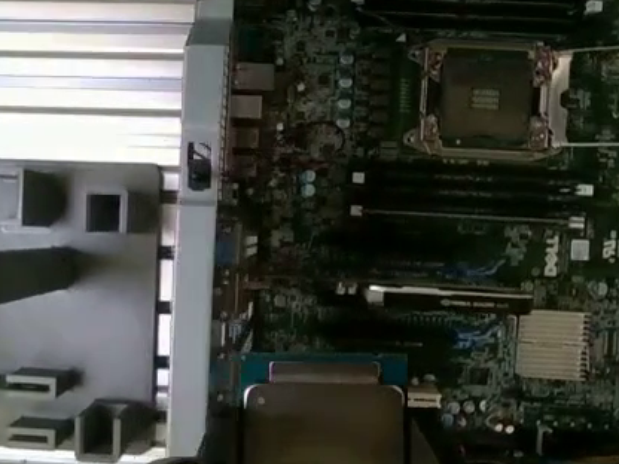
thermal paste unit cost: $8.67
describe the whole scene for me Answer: A dark Dell motherboard fills the right side, with a CPU socket near the top, memory and expansion slots, and a pale finned heatsink at lower right. A metal strip runs down its left edge, and beyond that there's a dark grey fixture with raised square holders in front of a bright ribbed surface. At the bottom centre, a flat square metal-topped part on a blue-green board is close to the camera.
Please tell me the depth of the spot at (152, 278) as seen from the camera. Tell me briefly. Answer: 41.0 cm, roughly.
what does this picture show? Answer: A wrist or gripper camera view of a Dell motherboard, with a square metal-topped part close to the camera at the bottom and a grey fixture on the left.
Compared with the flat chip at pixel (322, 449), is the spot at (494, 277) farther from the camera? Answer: Yes
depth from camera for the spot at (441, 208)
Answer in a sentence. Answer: It's 39.2 cm away.
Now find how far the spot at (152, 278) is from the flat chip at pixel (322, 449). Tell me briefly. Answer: Straight line: 28.0 cm.
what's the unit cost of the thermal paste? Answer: The thermal paste costs $8.67 per unit.
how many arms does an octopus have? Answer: Eight arms
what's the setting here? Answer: It's a close view of a computer motherboard next to a dark grey fixture with raised holders.
